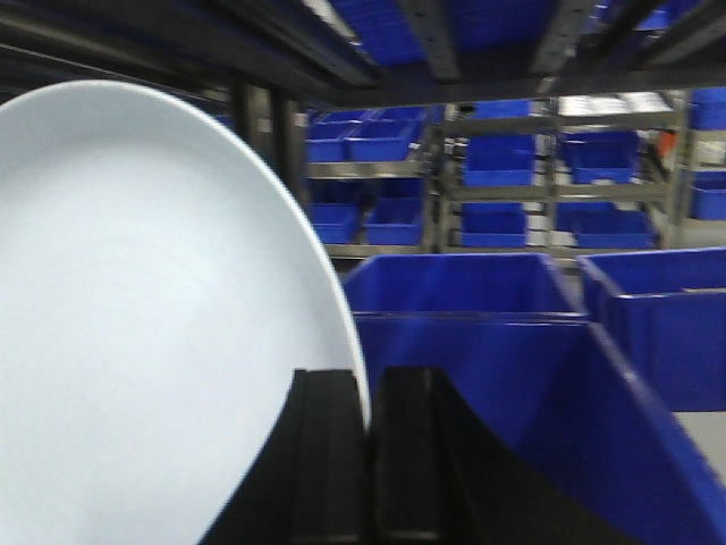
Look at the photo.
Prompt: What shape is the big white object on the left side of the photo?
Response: It is round, appearing as a smooth oval from this angle.

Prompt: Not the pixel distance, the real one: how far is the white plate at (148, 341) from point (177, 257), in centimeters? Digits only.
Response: 2.8

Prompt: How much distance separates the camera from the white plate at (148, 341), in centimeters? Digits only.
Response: 16.2

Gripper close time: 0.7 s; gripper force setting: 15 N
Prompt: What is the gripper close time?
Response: 0.7 s

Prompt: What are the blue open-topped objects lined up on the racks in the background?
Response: Blue storage bins

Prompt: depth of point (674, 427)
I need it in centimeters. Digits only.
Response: 38.2

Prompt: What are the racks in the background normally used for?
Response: They are normally used for storing and organizing bins or other items.

